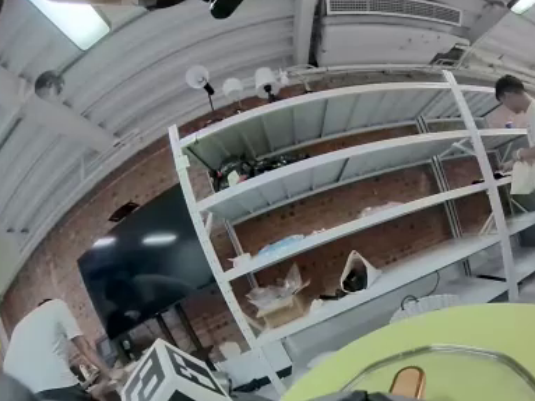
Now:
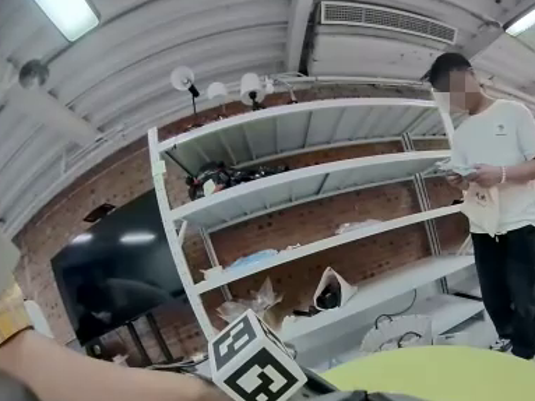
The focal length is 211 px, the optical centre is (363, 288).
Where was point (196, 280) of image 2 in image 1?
[225, 267]
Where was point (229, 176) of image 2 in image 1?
[252, 167]
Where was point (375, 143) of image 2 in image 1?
[390, 128]
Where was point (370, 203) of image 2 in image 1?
[390, 187]
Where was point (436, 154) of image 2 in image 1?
[452, 134]
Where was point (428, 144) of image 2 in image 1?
[443, 126]
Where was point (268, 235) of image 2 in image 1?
[292, 224]
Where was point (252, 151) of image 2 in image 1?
[270, 143]
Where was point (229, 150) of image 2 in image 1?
[249, 143]
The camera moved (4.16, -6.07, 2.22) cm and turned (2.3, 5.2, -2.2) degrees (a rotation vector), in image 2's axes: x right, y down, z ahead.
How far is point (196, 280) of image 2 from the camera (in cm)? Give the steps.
In image 1: (225, 267)
Lens distortion: too large to triangulate
Depth by eye ≈ 146.1 cm
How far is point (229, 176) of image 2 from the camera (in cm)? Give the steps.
In image 1: (252, 167)
Lens distortion: too large to triangulate
Depth by eye ≈ 99.9 cm
